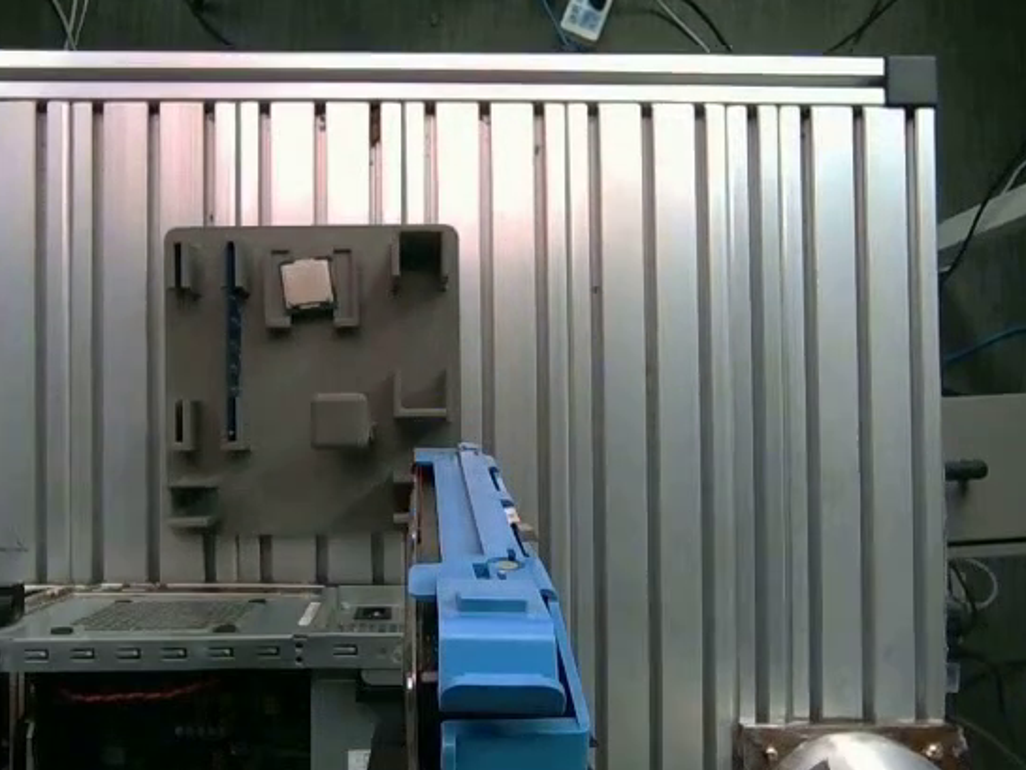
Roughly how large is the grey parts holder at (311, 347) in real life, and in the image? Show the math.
True size: about 21.9 cm
Edges: (311, 226), (311, 535)
Size in pixels = 535 - 226 = 309 px
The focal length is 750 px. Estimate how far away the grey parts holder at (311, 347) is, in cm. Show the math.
Distance = focal length * true size / size in pixels = 750 * 21.9 / 309 = 53.2 cm
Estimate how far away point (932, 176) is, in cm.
55.4
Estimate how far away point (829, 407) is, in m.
0.55
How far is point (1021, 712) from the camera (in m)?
1.39
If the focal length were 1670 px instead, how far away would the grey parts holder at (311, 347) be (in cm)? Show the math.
Distance = focal length * true size / size in pixels = 1670 * 21.9 / 309 = 118.4 cm
